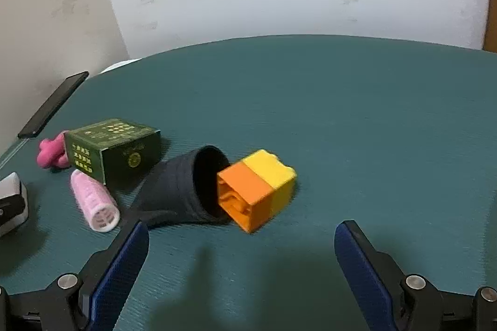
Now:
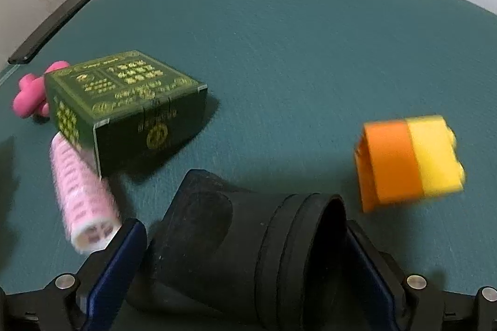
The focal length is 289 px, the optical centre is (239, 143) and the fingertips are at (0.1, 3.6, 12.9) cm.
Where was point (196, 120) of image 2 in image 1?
[157, 151]
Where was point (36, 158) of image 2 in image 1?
[57, 192]
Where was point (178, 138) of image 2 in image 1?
[148, 162]
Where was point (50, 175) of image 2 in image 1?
[72, 195]
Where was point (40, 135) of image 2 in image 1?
[57, 179]
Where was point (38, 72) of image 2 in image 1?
[51, 137]
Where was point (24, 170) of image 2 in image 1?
[48, 200]
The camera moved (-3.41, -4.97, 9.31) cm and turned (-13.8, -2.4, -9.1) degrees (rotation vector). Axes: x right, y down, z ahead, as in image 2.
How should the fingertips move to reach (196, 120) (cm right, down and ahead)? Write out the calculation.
In image 1: (157, 151)
Lens distortion: small
Without the rotation = (157, 151) rotated by (13.8, 2.4, 9.1) degrees = (173, 69)
Disparity in y = 69 - 120 = -51 px
Pixels from centre = 69 - 143 = -74 px
Depth = (focal length * move down - pixels from centre * move ahead) / disparity = (289 * (-4.97) - (-74) * 9.31) / (-51) = (-1436.33 - (-688.94)) / (-51) = -747.39 / (-51) = 14.7 cm
Right of the camera = (x - centre x) * depth / focal length = (196 - 239) * 14.7 / 289 = -2.2 cm
Down from the camera = (y - centre y) * depth / focal length = (120 - 143) * 14.7 / 289 = -1.2 cm
Offset = (right, down, depth) - fingertips = (-2.2, -1.2, 14.7) - (0.1, 3.6, 12.9) = (-2.3, -4.8, 1.8) cm
Is that point where the fingertips would close? no
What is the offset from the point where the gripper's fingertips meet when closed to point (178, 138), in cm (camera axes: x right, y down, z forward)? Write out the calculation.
In image 1: (148, 162)
Lens distortion: small
Without the rotation = (148, 162) rotated by (13.8, 2.4, 9.1) degrees = (163, 78)
Disparity in y = 78 - 138 = -60 px
Pixels from centre = 78 - 143 = -65 px
Depth = (focal length * move down - pixels from centre * move ahead) / disparity = (289 * (-4.97) - (-65) * 9.31) / (-60) = (-1436.33 - (-605.15)) / (-60) = -831.18 / (-60) = 13.9 cm
Right of the camera = (x - centre x) * depth / focal length = (178 - 239) * 13.9 / 289 = -2.9 cm
Down from the camera = (y - centre y) * depth / focal length = (138 - 143) * 13.9 / 289 = -0.2 cm
Offset = (right, down, depth) - fingertips = (-2.9, -0.2, 13.9) - (0.1, 3.6, 12.9) = (-3.0, -3.8, 1.0) cm
Is that point where the fingertips would close? no
